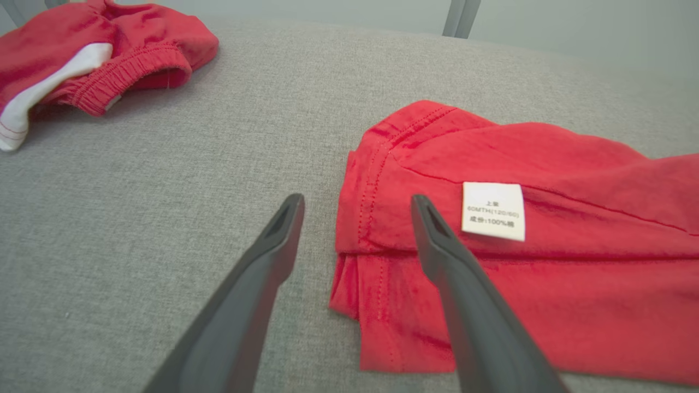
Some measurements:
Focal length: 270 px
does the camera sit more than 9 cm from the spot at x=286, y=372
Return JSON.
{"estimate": true}
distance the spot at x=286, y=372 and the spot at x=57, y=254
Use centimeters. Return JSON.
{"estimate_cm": 13.2}
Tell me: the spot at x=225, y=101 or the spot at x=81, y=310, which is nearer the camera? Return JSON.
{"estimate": "spot at x=81, y=310"}
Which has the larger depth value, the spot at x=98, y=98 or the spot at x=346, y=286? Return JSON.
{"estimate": "spot at x=98, y=98"}
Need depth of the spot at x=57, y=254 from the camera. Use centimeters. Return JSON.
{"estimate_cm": 12.9}
